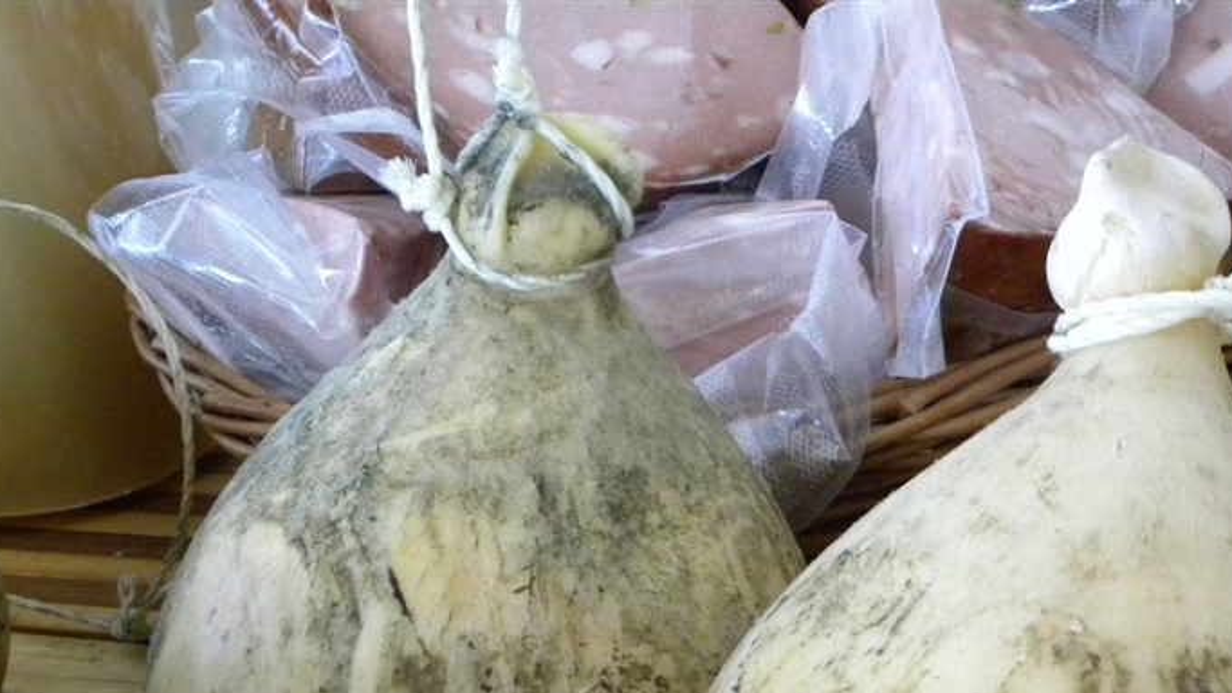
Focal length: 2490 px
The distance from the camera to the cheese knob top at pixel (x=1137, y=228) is 569 mm.
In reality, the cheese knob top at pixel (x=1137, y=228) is 44 mm wide.
